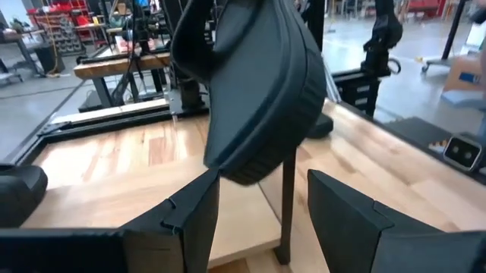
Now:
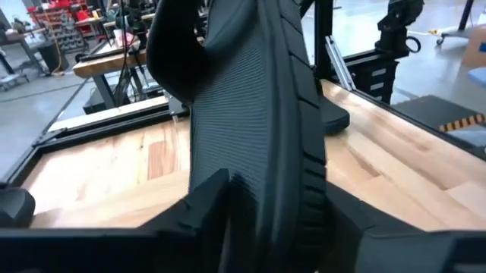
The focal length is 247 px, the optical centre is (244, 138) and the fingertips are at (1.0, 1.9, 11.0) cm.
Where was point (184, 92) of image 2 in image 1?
[202, 74]
